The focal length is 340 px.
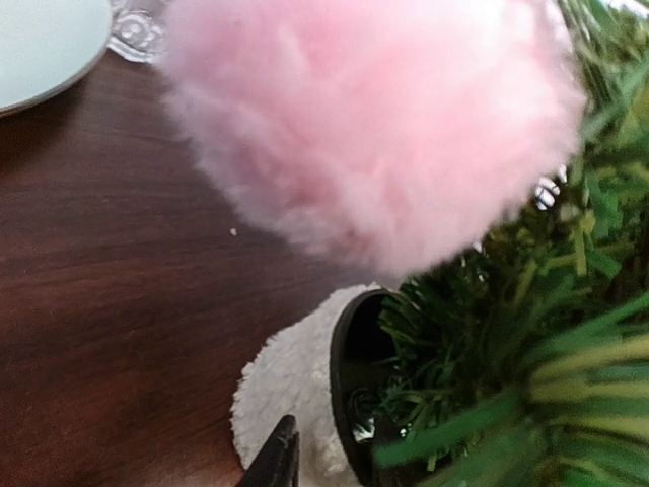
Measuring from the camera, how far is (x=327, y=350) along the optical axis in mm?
112

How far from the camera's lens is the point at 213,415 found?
127 mm

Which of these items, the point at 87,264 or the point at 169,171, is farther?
the point at 169,171

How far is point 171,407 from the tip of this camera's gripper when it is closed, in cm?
6.8

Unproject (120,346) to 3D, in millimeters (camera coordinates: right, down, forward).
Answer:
(-81, 35, 110)

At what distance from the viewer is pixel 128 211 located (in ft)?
0.452

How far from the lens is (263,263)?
19.4 cm

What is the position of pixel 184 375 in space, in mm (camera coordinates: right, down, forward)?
(-62, 50, 126)

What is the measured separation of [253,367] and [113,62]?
0.201 metres

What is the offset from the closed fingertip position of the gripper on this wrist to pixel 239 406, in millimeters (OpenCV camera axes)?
(-41, 12, 39)

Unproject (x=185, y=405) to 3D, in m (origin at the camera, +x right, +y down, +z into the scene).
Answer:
(-0.060, 0.061, 0.119)

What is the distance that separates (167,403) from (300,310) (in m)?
0.101

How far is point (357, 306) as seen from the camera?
0.417 ft

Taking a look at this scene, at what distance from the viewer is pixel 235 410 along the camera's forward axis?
0.435 feet

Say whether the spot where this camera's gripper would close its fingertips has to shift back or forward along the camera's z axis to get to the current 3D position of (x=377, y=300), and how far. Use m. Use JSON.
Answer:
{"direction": "forward", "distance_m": 0.039}

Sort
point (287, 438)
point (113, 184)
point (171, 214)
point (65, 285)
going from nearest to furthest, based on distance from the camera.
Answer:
1. point (287, 438)
2. point (65, 285)
3. point (113, 184)
4. point (171, 214)

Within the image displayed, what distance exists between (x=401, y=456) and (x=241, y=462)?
0.290 ft

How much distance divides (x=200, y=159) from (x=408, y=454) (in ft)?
0.613

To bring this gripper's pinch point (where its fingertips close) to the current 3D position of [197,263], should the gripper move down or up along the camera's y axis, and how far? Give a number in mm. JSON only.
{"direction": "up", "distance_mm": 49}

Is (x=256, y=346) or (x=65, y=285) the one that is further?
(x=256, y=346)

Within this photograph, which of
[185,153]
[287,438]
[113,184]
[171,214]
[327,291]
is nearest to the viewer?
[287,438]

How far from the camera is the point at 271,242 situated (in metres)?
0.208

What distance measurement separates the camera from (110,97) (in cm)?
15.1

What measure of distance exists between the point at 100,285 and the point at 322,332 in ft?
0.297

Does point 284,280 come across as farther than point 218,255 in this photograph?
Yes

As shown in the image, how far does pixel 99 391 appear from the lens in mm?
95

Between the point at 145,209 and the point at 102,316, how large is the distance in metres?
0.058
